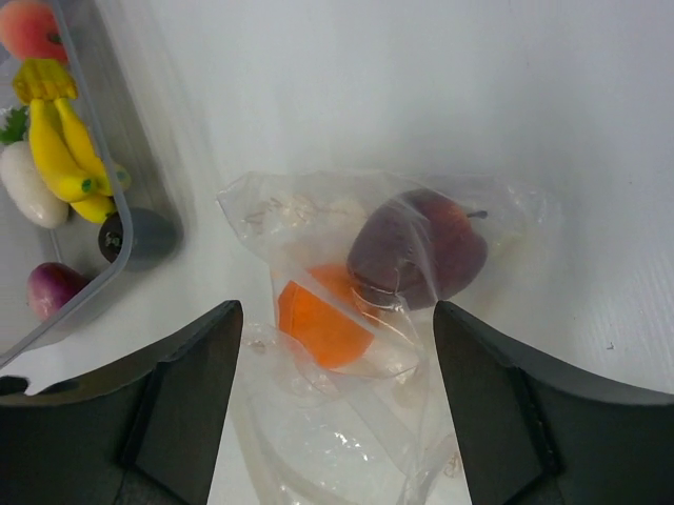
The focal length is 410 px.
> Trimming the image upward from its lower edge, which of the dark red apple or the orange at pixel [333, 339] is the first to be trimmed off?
the orange
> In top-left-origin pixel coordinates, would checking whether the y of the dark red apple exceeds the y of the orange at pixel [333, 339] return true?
no
